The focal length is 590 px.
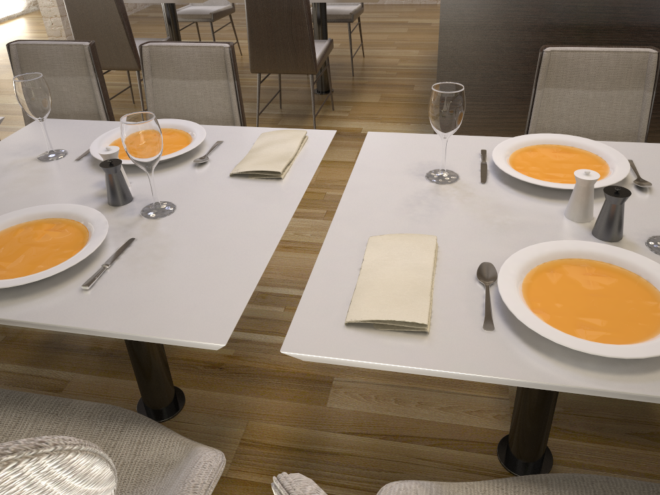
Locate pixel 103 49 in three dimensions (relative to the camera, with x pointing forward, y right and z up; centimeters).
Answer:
(359, -140, 123)

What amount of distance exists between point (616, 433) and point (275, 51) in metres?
2.62

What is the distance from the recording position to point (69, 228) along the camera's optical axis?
1.28 meters

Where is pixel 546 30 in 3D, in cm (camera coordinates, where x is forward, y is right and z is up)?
(278, 104, 105)

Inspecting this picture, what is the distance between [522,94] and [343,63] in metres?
2.33

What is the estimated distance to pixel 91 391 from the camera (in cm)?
194

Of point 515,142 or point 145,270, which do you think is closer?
point 145,270

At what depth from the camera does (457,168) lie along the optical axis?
149 centimetres

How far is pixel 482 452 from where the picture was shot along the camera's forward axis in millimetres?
1678

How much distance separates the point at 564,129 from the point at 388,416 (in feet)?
3.62

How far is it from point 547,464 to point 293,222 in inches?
61.3

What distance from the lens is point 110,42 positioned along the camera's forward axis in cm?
355

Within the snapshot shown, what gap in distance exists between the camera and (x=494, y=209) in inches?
51.5

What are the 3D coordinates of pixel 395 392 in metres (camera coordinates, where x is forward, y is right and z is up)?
(1.88, 0.21, -0.46)

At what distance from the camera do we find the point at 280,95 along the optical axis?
4038 mm

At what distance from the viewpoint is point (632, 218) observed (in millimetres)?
1254

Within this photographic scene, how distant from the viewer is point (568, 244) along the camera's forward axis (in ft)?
3.68

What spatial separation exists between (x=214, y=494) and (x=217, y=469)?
2.65ft

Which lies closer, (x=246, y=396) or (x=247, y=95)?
(x=246, y=396)

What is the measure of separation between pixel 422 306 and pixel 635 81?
1.33m

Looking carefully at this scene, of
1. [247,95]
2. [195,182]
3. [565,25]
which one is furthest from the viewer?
[247,95]

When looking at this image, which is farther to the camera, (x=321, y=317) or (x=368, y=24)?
(x=368, y=24)

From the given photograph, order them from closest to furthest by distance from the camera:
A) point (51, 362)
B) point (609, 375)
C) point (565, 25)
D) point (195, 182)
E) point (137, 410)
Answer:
point (609, 375) → point (195, 182) → point (137, 410) → point (51, 362) → point (565, 25)
